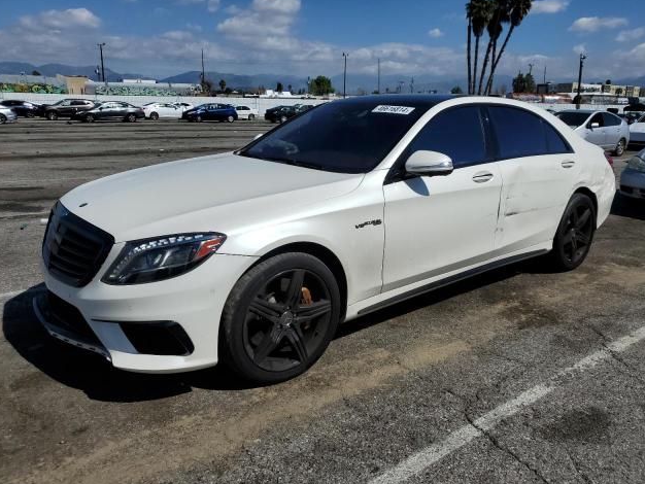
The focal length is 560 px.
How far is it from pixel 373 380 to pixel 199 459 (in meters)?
1.14

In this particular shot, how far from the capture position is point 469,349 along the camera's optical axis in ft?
12.2

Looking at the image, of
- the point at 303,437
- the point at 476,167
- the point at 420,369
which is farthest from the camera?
the point at 476,167

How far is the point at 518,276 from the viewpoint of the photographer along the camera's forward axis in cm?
525

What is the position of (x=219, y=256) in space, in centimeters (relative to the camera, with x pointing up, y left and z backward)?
(-7, 51, -276)

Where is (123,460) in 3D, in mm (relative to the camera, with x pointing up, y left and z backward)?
(-989, 901, -2517)

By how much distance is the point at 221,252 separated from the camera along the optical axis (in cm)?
276

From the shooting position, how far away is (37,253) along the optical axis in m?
5.56

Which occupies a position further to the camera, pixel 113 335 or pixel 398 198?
pixel 398 198

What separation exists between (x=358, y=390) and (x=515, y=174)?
2.24 meters

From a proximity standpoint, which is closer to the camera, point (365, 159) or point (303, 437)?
point (303, 437)

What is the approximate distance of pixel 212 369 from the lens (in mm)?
3337

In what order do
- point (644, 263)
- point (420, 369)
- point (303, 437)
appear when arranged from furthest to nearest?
point (644, 263)
point (420, 369)
point (303, 437)

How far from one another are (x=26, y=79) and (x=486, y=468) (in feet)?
302

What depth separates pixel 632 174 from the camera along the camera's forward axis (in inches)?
326

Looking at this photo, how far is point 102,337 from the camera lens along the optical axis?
276 centimetres

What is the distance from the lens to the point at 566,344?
3.82m

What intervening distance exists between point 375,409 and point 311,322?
0.62m

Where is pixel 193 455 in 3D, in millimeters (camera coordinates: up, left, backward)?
(-985, 596, -2565)

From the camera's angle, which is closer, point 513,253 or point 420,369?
point 420,369

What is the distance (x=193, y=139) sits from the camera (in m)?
22.3

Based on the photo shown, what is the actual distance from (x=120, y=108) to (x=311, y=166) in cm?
3907

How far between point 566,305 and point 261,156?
2755 millimetres
